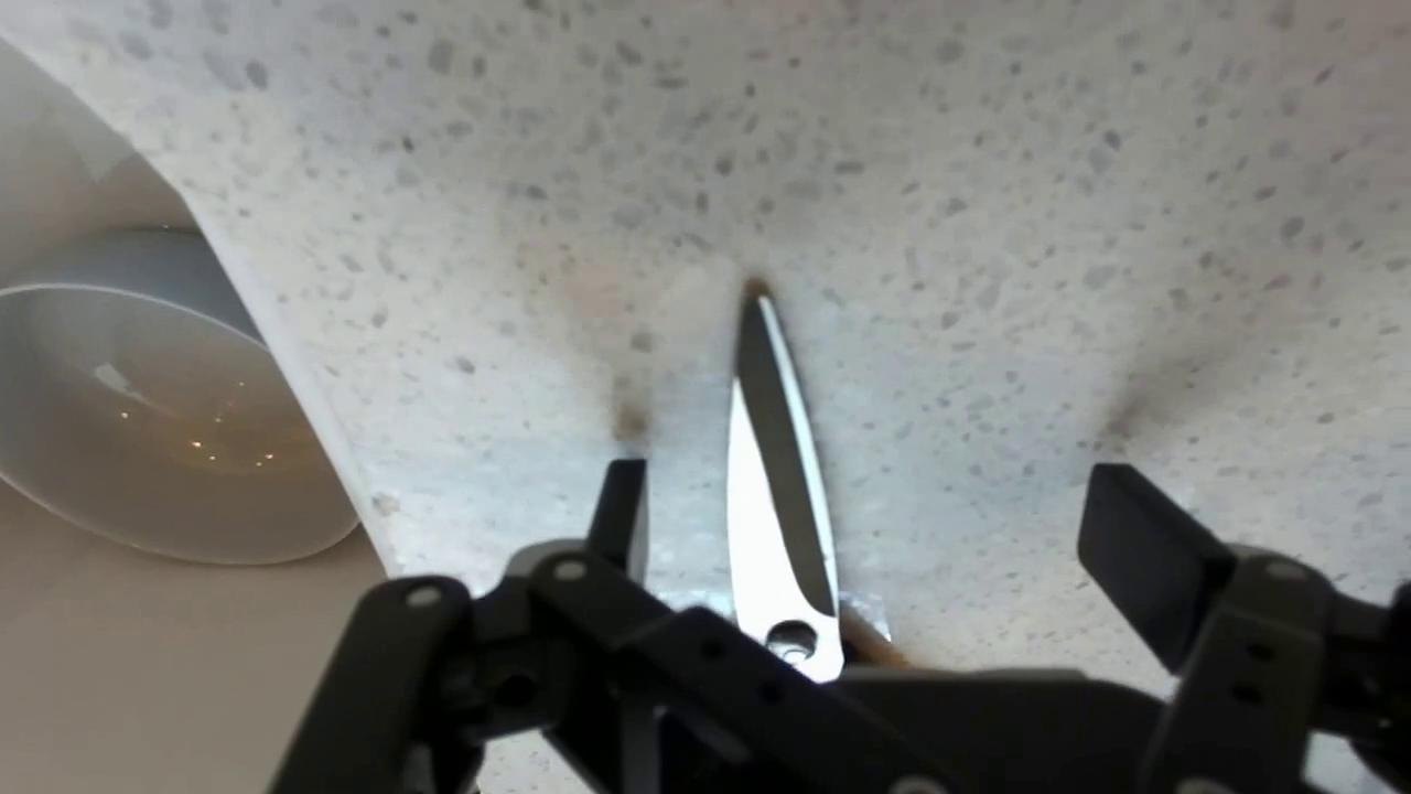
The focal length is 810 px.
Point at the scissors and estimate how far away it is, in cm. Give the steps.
Position in the image: (776, 485)
Endpoints: (726, 494), (824, 484)
Apparent size = sqrt((824 - 726)^2 + (494 - 484)^2) = 99 px
True size ≈ 2.0 cm
Depth = focal length * true size / apparent size = 810 * 2.0 / 99 = 16.4 cm
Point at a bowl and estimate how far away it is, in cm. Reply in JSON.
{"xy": [165, 408], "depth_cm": 42.1}
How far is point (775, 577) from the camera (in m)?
0.180
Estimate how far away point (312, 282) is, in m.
0.130
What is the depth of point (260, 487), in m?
0.434
